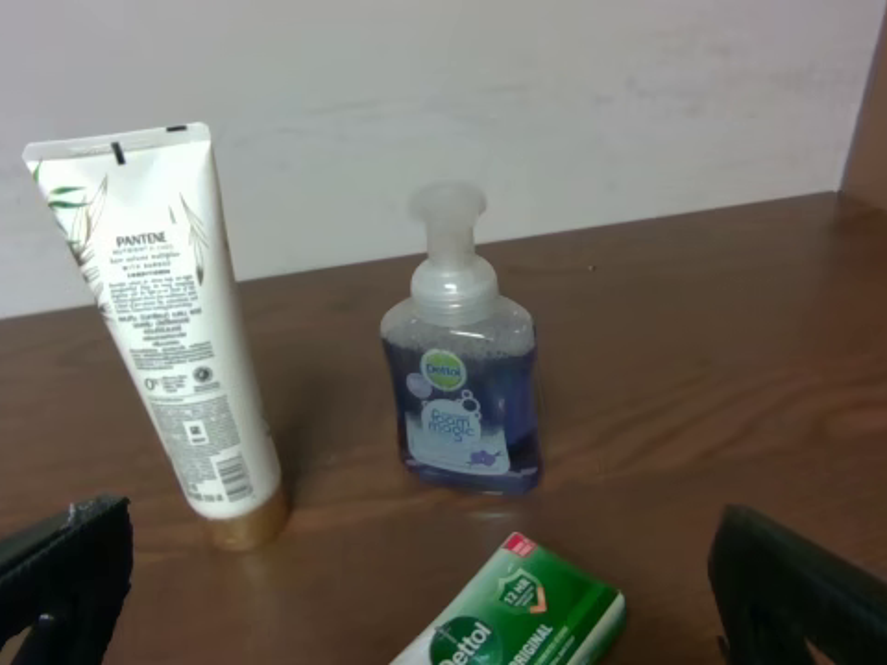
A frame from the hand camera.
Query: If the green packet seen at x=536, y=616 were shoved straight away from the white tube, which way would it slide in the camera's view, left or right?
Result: right
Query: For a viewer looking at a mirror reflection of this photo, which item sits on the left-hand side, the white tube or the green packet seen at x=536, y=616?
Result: the green packet
